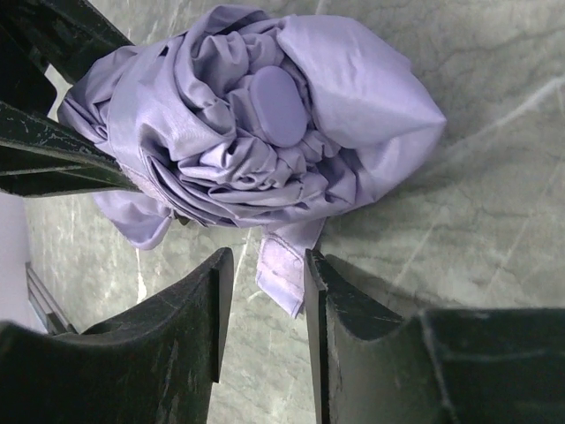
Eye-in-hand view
Between the surface at (398, 124) and the surface at (258, 406), which is further from where the shot was taken? surface at (258, 406)
Based on this photo, what's the distance between the surface at (258, 406) and the surface at (147, 215), in m? Digits only. 0.114
does the surface at (548, 60) sit closer to the lens than the surface at (147, 215) does
Answer yes or no. Yes.
Which object, the surface at (416, 332) or the surface at (357, 25), has more distance to the camera? surface at (357, 25)
Calculate the distance from the surface at (548, 60) to the surface at (398, 124). Answer in m. Digits only. 0.038
